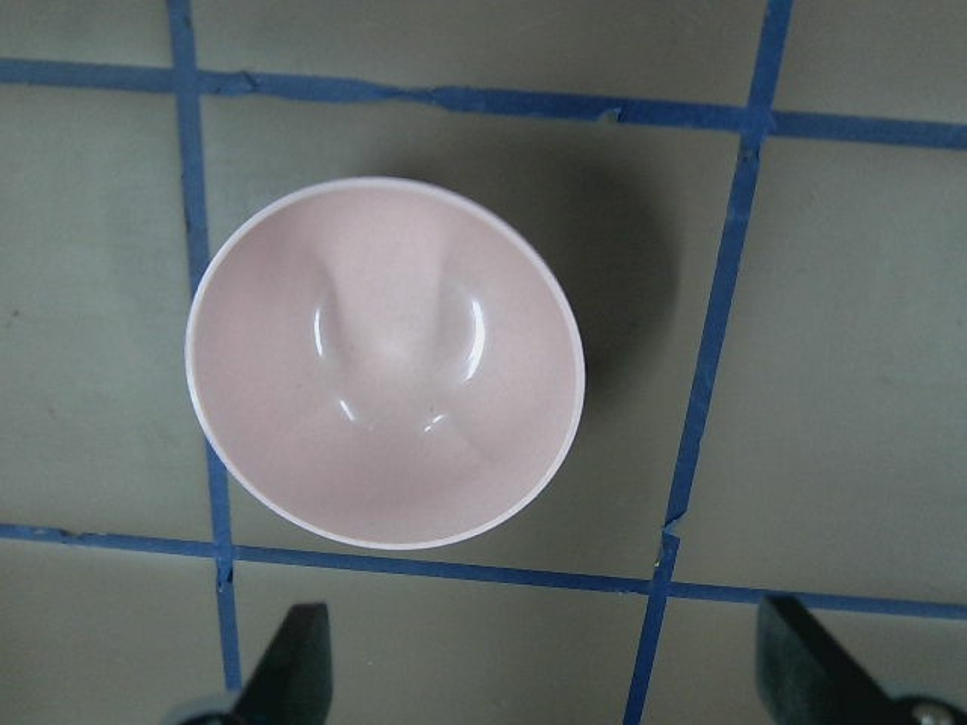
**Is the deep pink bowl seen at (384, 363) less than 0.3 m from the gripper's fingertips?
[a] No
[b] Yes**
b

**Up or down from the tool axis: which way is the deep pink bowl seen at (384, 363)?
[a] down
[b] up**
b

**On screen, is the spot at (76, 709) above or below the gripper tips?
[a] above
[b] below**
b

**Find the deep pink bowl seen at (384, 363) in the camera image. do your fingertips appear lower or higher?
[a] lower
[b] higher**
a

